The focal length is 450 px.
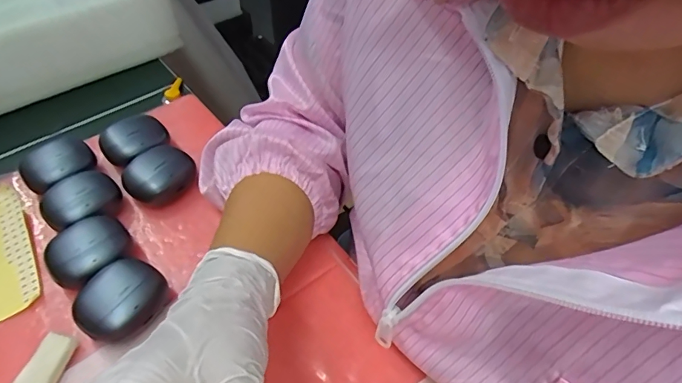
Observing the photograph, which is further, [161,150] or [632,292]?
[161,150]

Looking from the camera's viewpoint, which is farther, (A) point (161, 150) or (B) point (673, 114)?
(A) point (161, 150)

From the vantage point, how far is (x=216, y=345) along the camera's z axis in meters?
0.190

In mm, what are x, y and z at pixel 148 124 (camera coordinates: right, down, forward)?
(-179, -62, 417)

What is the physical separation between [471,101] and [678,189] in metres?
0.096

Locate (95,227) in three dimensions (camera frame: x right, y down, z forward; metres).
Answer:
(-0.182, 0.027, 0.333)

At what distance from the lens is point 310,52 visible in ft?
1.066

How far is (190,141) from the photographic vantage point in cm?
45.8

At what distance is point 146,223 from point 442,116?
0.263 m

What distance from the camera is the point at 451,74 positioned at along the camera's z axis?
23.2 cm

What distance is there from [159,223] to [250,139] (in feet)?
0.382

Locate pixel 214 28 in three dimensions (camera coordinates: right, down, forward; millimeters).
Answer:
(-397, -510, 1408)

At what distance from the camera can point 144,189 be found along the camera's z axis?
1.206 ft

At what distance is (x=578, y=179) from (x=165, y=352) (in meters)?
0.199

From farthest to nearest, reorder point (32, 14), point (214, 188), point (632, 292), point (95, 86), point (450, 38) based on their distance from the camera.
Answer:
point (95, 86) → point (32, 14) → point (214, 188) → point (450, 38) → point (632, 292)

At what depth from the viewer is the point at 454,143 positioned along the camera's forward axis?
0.234 m

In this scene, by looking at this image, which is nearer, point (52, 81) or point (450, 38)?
point (450, 38)

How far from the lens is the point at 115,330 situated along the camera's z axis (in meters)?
0.293

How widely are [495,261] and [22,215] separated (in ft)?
1.204

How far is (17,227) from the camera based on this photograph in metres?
0.362

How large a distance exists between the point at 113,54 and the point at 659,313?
1.785ft

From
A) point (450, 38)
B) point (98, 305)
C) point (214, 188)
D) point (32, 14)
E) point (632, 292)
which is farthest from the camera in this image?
point (32, 14)

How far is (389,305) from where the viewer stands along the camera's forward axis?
0.247 meters
